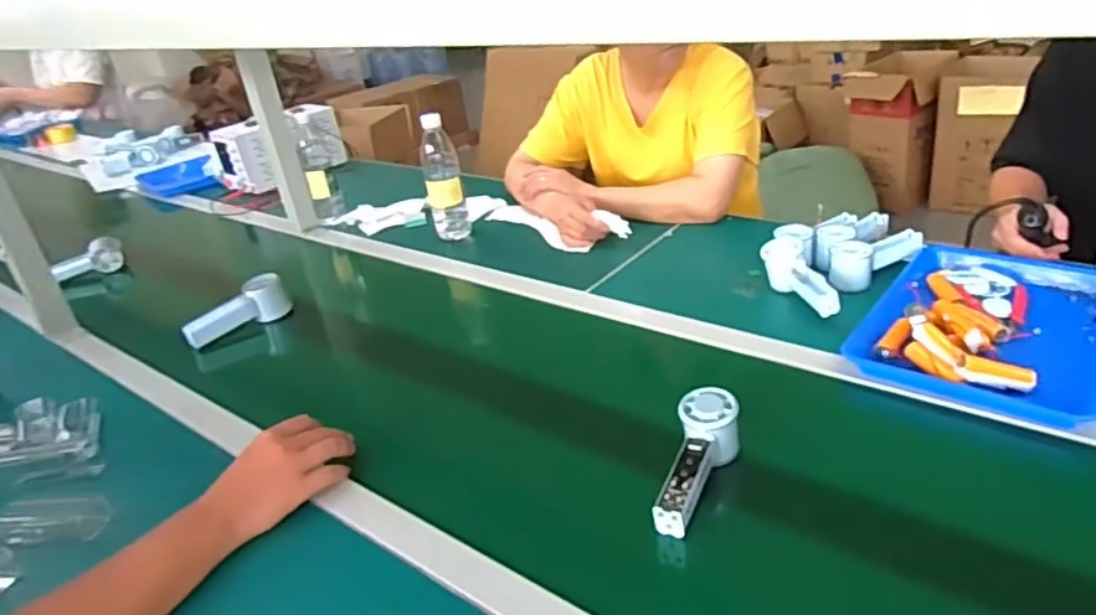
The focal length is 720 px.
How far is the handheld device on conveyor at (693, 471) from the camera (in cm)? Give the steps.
Endpoints: (718, 387), (680, 539)
True size ≈ 15.0 cm
Size in pixels = √((718 - 680)² + (539 - 387)²) = 157 px
Depth = focal length · true size / size in pixels = 720 · 15.0 / 157 = 68.8 cm
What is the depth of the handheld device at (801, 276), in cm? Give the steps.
Endpoints: (768, 241), (827, 318)
True size ≈ 13.0 cm
Size in pixels = √((827 - 768)² + (318 - 241)²) = 97 px
Depth = focal length · true size / size in pixels = 720 · 13.0 / 97 = 96.5 cm
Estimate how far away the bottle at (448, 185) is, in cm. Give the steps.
Endpoints: (428, 112), (455, 241)
True size ≈ 23.6 cm
Size in pixels = √((455 - 428)² + (241 - 112)²) = 132 px
Depth = focal length · true size / size in pixels = 720 · 23.6 / 132 = 128.7 cm
